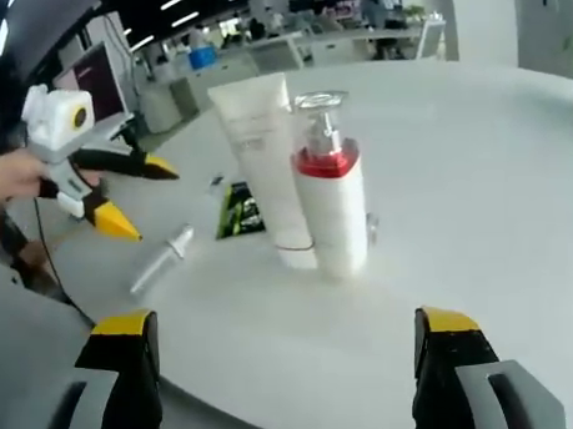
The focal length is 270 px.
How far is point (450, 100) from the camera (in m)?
0.517
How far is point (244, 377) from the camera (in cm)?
18.6
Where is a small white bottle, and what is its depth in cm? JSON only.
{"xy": [327, 160], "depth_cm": 17.2}
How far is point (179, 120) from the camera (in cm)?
350.1
